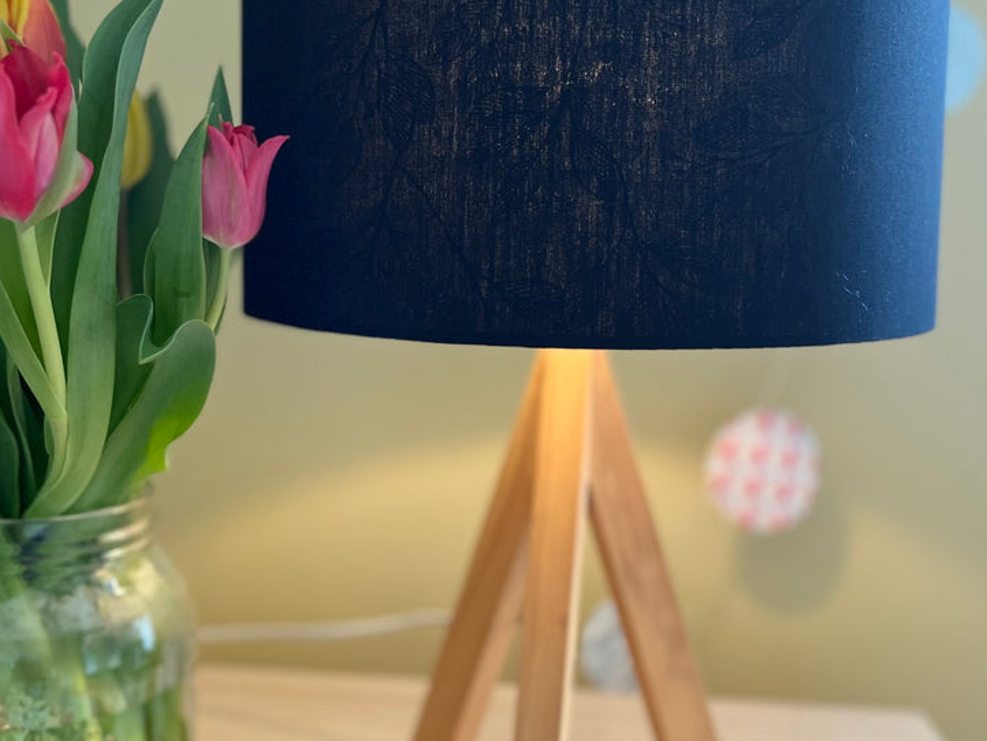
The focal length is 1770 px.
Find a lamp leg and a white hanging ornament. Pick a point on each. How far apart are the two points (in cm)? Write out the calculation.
Lamp leg: at (546, 654), depth: about 58.1 cm
White hanging ornament: at (763, 469), depth: about 76.2 cm
Offset in the image plane: about 11.3 cm
Depth offset = 76.2 - 58.1 = 18.1 cm
Total distance = sqrt(offset in the image plane^2 + depth offset^2) = sqrt(11.3^2 + 18.1^2) = 21.3 cm
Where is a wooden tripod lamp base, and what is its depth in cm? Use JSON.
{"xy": [547, 595], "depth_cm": 58.5}
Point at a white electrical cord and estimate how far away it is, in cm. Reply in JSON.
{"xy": [320, 628], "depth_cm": 80.6}
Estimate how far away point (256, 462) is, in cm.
80.4
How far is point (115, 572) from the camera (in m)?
0.559
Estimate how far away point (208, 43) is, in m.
0.777
